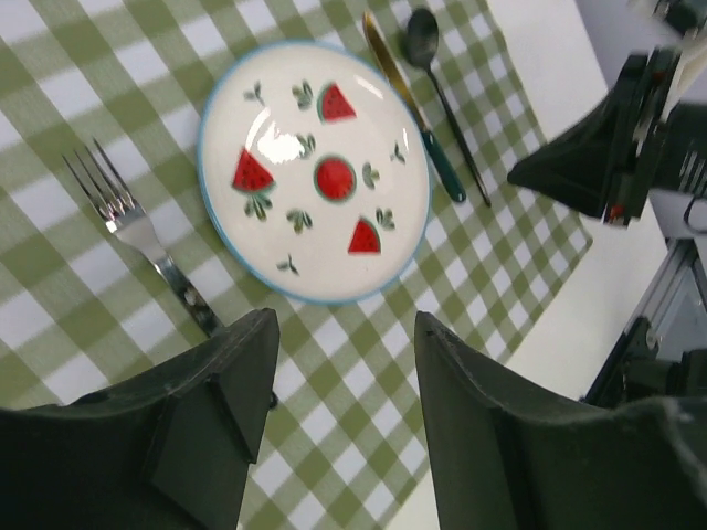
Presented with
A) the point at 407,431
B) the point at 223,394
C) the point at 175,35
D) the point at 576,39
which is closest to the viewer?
the point at 223,394

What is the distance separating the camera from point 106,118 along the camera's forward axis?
10.74 inches

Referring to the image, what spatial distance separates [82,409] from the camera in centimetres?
6.1

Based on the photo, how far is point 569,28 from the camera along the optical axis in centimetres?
57.7

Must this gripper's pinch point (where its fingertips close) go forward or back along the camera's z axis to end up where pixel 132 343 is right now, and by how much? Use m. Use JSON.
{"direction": "forward", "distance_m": 0.125}

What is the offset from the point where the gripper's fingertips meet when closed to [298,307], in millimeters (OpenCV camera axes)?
(-42, 14, 191)

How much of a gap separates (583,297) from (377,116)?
376 millimetres

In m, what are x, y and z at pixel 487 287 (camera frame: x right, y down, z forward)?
(0.138, 0.020, 0.462)

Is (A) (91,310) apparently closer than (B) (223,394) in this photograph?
No

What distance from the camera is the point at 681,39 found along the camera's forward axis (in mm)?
222

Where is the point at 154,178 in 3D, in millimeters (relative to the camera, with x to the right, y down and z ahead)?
(-136, -61, 287)

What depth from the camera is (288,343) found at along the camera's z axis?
334 millimetres

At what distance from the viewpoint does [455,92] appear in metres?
0.449

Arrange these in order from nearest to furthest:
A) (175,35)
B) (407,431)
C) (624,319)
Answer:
(175,35) → (407,431) → (624,319)

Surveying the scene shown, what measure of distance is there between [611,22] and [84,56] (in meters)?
0.663

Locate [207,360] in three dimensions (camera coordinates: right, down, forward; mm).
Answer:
(-33, 20, 95)

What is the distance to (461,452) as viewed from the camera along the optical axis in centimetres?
7.6

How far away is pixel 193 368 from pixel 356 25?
379 mm

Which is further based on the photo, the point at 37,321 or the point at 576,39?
the point at 576,39

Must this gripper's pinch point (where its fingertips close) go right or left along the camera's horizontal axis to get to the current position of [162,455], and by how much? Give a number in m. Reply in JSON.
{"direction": "left", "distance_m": 0.024}

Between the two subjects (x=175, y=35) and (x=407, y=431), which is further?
(x=407, y=431)

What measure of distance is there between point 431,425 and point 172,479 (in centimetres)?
6.3

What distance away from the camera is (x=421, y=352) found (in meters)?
0.127

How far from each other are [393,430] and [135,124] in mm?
316

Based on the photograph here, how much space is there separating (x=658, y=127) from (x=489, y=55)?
0.925ft

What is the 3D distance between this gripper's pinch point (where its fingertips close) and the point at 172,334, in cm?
18.6

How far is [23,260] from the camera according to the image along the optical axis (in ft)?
0.810
